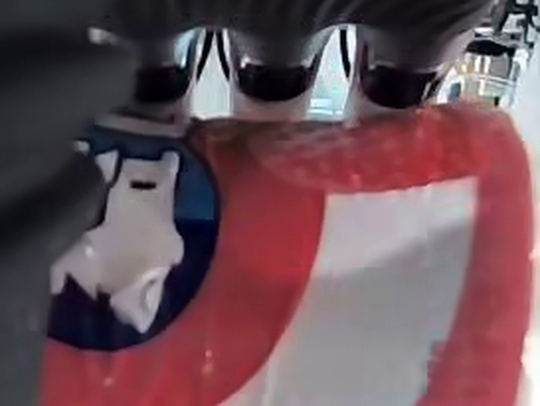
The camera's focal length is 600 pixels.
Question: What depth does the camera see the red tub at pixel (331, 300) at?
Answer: 9.3 cm

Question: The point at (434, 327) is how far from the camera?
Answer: 9.4 cm

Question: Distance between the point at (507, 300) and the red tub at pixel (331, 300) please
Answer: 2.5 cm

